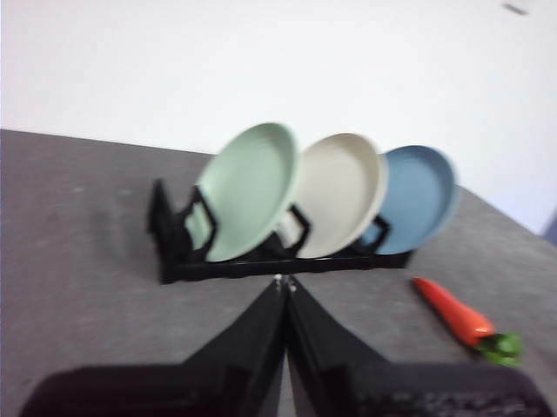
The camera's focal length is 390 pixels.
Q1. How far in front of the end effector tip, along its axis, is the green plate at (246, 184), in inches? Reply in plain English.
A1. The green plate at (246, 184) lies ahead of the gripper tips, along the gripper axis, by 16.0 in.

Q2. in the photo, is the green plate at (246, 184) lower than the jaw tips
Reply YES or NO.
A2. NO.

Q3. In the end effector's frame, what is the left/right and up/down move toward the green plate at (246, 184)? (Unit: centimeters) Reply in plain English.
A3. In the tool frame, pointing the fingers straight at the green plate at (246, 184) calls for a shift of 5.3 cm left and 8.7 cm down.

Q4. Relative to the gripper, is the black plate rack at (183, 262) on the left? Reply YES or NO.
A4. YES

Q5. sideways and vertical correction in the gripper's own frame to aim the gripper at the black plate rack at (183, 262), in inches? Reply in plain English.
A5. The in-plane displacement from the gripper axis to the black plate rack at (183, 262) amounts to 4.8 in left and 6.0 in down.

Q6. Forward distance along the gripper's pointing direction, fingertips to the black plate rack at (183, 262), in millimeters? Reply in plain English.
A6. The approach depth from the fingertips to the black plate rack at (183, 262) is about 304 mm.

